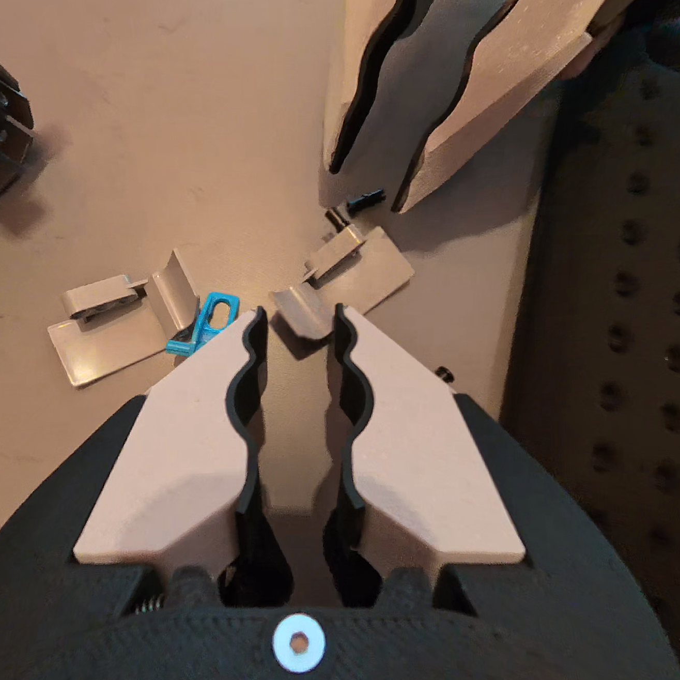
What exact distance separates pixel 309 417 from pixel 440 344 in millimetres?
59

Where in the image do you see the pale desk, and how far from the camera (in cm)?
[182, 101], 16.8 cm

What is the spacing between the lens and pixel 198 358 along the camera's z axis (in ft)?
0.34

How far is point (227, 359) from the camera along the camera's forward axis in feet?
0.34

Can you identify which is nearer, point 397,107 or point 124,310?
point 124,310

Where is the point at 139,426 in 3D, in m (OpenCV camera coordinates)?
(-0.041, 0.018, 0.081)

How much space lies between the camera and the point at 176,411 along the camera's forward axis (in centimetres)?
8.6

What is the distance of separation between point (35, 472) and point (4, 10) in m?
0.18

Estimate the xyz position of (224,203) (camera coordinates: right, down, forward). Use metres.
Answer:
(-0.047, -0.054, 0.163)

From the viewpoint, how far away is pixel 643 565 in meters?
0.14

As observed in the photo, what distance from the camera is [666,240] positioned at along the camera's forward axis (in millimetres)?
172

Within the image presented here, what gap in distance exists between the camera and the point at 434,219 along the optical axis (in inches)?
7.03

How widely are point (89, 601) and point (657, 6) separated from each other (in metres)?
0.31

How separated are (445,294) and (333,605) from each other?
123 millimetres

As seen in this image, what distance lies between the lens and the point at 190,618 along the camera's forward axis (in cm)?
4.8

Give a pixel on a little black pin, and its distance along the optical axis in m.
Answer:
(367, 198), 0.171 m

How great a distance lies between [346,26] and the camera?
12.7cm

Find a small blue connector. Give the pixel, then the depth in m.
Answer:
(206, 323), 0.146 m
